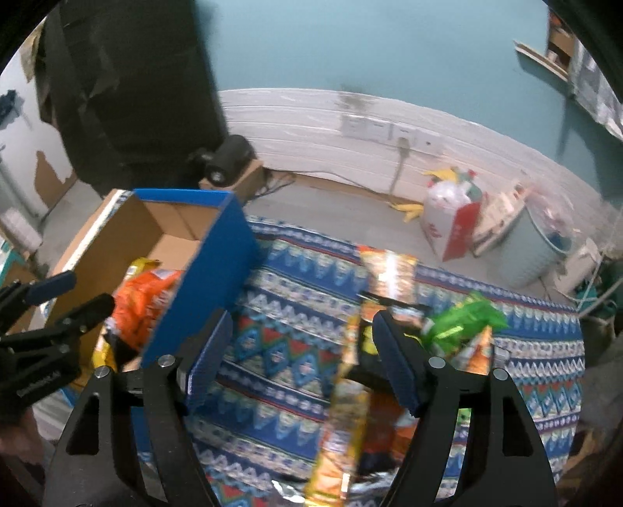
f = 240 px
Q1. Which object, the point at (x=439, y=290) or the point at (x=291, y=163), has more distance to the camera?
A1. the point at (x=291, y=163)

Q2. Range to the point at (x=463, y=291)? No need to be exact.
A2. 272mm

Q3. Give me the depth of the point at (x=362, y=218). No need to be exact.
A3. 868mm

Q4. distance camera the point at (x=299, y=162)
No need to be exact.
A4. 938mm

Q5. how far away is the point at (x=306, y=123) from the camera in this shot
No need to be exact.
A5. 771mm

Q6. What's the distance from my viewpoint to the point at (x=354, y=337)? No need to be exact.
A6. 244mm

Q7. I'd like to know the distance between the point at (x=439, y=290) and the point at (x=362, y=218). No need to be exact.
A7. 613mm

